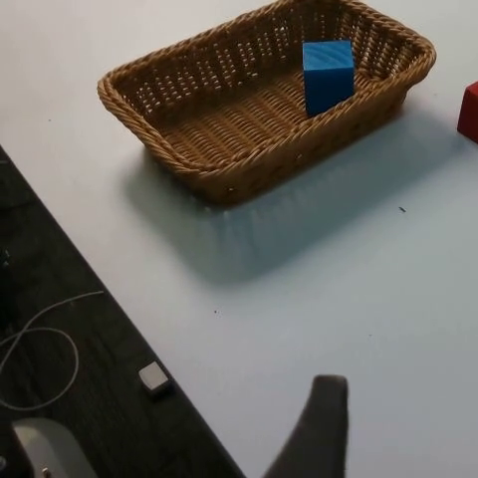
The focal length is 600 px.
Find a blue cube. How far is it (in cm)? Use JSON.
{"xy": [329, 60], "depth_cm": 59.9}
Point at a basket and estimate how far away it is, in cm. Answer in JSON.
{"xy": [211, 102], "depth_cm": 65.2}
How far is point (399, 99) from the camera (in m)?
0.623
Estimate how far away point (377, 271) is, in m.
0.502
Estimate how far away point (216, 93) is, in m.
0.657
